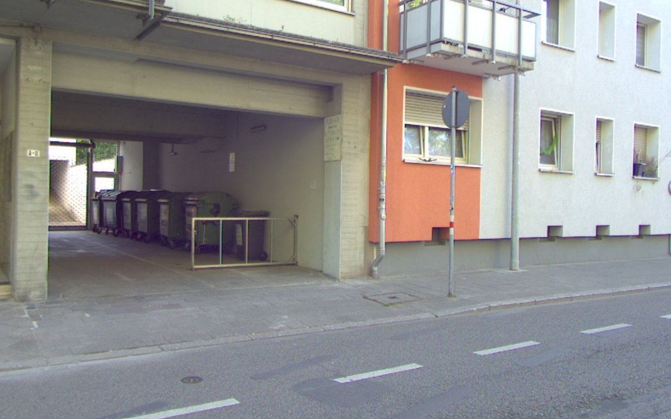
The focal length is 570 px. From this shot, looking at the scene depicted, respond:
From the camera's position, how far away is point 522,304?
8.71 metres

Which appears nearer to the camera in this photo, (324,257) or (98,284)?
(98,284)

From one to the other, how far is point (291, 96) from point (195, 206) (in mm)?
4131

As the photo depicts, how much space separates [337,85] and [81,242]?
26.3 feet

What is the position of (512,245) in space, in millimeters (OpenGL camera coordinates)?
(3658, -708, -12328)

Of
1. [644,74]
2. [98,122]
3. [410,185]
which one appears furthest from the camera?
[644,74]

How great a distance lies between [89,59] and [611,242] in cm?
1321

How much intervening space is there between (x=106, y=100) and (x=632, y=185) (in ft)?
43.6

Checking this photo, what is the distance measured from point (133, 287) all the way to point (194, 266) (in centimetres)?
203

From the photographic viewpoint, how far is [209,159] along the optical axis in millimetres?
15003

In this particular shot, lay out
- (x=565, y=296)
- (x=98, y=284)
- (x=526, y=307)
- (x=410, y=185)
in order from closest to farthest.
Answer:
(x=98, y=284) < (x=526, y=307) < (x=565, y=296) < (x=410, y=185)

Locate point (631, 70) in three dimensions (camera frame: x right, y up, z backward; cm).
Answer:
(749, 341, -1524)

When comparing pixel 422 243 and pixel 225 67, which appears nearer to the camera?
pixel 225 67

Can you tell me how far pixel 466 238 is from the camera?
39.7ft

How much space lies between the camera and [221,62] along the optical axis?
8732 mm

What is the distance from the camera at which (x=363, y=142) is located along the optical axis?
1042 centimetres

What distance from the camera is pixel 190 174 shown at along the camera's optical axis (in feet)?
53.2

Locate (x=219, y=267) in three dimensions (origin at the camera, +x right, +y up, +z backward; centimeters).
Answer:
(-217, -104, -1037)

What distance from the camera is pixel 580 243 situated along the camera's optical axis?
14.5 metres

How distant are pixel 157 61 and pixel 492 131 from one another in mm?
7084

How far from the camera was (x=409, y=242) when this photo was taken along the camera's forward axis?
11163 millimetres

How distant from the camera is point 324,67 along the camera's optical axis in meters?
9.85
